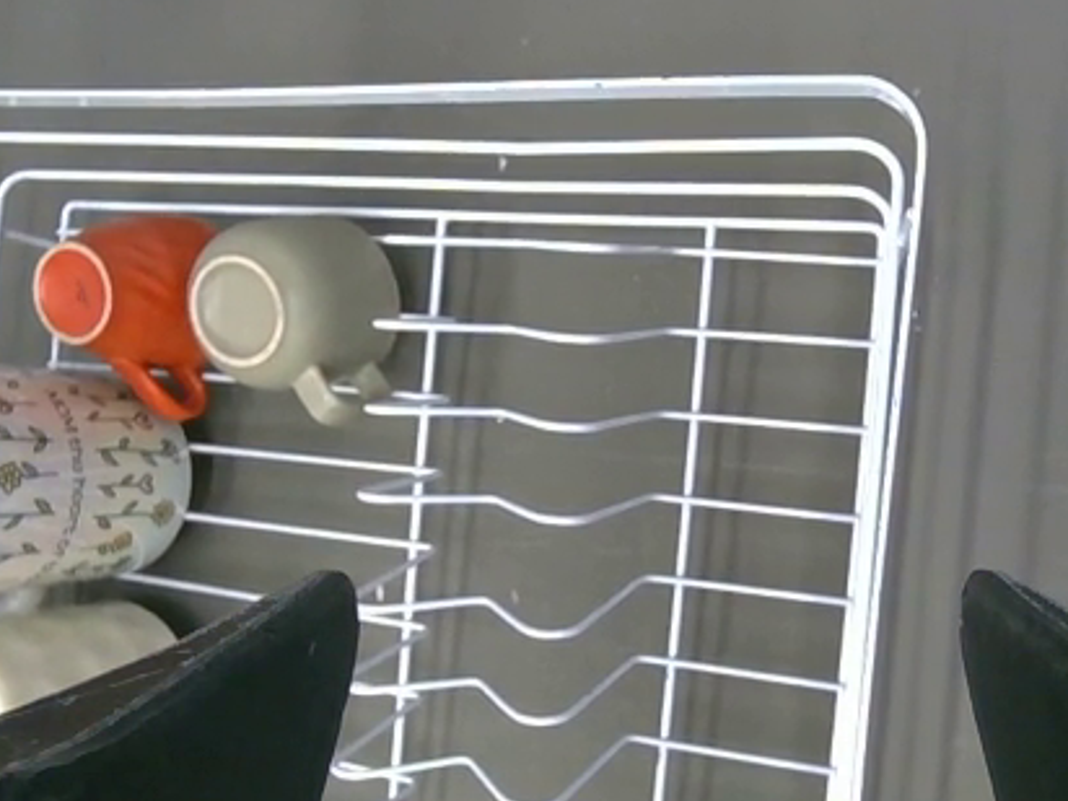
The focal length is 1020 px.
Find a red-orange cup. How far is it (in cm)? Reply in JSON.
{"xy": [107, 289], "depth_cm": 37.1}
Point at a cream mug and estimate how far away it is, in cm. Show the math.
Pixel: (286, 291)
Endpoints: (187, 298), (374, 327)
Size in pixels = sqrt((374 - 187)^2 + (327 - 298)^2) = 189 px
Real size: about 6.5 cm
Depth = focal length * real size / size in pixels = 1020 * 6.5 / 189 = 35.1 cm
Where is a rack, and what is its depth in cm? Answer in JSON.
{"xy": [610, 509], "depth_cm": 39.9}
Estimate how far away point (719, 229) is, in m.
0.394
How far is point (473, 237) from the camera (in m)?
0.421
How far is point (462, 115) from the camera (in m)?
0.427
